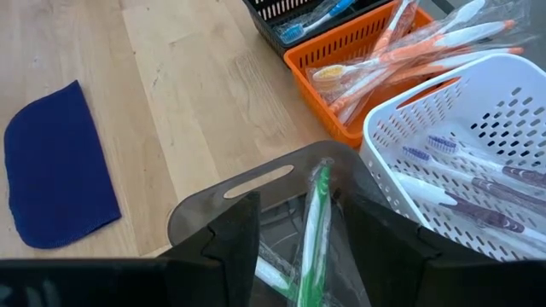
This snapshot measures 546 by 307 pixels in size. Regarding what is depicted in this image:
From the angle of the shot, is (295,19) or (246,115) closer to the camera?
(246,115)

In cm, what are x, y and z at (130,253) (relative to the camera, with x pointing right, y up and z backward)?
(-13.3, -9.1, -25.4)

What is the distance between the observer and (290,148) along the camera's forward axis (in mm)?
289

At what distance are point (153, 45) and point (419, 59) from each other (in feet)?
1.05

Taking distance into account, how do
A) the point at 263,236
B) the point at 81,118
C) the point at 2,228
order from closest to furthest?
the point at 263,236
the point at 2,228
the point at 81,118

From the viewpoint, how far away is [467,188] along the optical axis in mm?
229

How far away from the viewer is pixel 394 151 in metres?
0.26

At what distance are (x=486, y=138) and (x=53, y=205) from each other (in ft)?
1.39

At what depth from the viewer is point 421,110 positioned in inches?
8.89

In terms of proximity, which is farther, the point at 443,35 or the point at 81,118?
the point at 81,118

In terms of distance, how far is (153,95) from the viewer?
330 millimetres

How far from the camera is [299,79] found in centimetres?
26.1

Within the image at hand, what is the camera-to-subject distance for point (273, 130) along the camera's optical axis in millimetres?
300

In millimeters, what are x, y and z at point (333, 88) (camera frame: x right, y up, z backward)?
(58, 65, -266)

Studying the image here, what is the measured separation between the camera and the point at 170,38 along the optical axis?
370 millimetres

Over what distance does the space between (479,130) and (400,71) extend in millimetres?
90

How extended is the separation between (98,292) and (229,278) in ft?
0.10

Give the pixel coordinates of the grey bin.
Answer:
(257,182)
